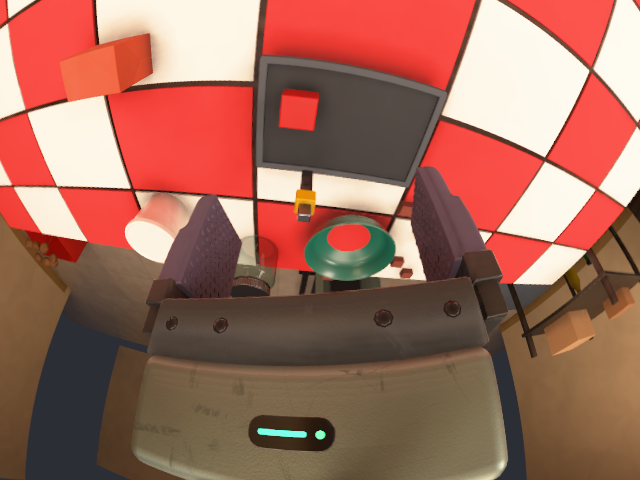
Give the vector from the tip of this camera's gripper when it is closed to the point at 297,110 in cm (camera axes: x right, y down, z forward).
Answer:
(-2.3, -12.3, 13.1)

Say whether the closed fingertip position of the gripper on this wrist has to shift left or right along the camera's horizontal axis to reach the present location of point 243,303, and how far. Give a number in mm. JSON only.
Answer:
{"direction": "left", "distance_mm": 20}

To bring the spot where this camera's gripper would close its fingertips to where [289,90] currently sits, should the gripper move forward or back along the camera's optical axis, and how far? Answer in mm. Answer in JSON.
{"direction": "forward", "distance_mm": 129}

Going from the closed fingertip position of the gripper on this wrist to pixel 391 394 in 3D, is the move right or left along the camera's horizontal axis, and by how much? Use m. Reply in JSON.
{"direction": "right", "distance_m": 0.016}

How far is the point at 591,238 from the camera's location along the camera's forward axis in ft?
1.66

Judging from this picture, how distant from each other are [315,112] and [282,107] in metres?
0.04

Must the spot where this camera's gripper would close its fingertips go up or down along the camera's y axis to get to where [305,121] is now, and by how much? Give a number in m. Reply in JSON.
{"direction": "up", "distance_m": 0.114}

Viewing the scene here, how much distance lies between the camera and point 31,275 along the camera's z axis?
1748mm

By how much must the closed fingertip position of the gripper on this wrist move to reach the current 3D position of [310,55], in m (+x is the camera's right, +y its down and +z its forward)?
(-0.010, -0.207, 0.136)

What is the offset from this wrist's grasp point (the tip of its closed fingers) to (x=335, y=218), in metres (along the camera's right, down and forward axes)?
(0.027, -0.021, 0.320)

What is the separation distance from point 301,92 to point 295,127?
0.133ft

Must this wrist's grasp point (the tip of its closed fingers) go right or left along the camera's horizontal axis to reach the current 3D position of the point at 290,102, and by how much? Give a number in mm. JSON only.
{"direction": "left", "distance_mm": 30}

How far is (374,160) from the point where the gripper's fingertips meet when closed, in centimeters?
24.3

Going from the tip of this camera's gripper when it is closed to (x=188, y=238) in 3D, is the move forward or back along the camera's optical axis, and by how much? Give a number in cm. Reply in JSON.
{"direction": "back", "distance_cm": 2.8}

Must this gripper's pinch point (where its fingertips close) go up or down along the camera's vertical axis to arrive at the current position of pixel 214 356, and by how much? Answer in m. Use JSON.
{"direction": "down", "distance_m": 0.046}

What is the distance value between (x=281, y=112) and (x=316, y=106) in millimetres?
38

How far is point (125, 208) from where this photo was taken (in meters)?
0.45

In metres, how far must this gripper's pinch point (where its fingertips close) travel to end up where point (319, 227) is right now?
0.33

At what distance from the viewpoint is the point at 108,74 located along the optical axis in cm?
18.8

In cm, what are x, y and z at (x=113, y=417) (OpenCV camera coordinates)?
(-417.5, 358.8, 334.2)
